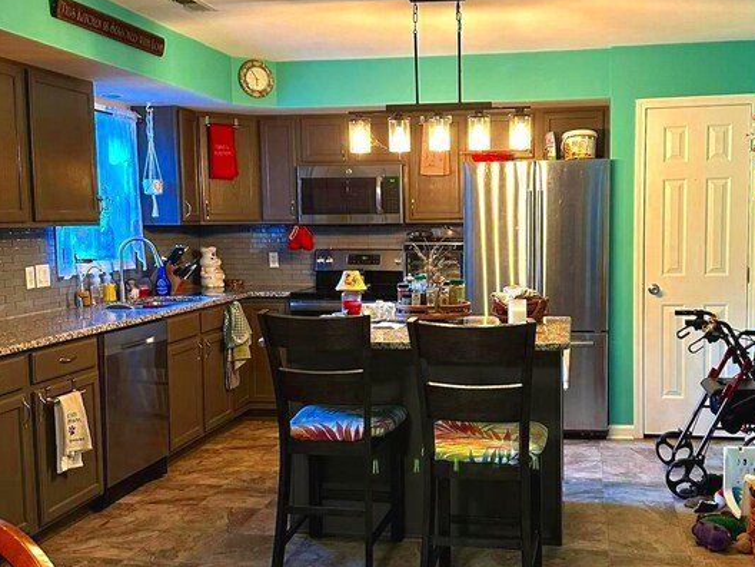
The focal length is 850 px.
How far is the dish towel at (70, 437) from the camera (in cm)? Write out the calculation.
Endpoints: (71, 391), (74, 470)
Real size ≈ 34.8 cm
Apparent size = √((74 - 71)² + (470 - 391)²) = 79 px
Distance = focal length × real size / apparent size = 850 × 34.8 / 79 = 374.4 cm
